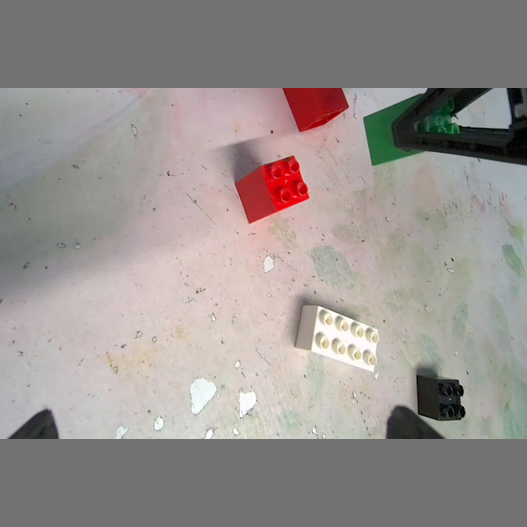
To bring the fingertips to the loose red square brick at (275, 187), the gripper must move 4 cm right, 0 cm up and 15 cm forward.
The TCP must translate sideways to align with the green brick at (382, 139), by 11 cm right.
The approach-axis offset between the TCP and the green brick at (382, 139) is 16 cm.
